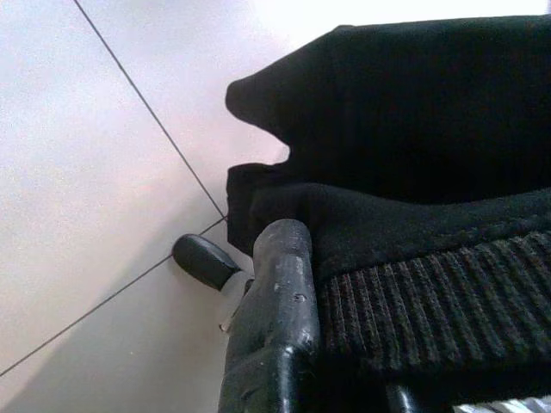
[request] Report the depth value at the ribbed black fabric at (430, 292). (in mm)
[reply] It's about 61 mm away.
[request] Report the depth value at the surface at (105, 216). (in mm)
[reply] It's about 586 mm away.
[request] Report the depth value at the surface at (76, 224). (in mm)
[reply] It's about 571 mm away.
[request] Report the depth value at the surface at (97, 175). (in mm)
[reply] It's about 578 mm away.
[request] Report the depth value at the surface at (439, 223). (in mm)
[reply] It's about 71 mm away.
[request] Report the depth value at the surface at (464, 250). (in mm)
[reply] It's about 64 mm away.
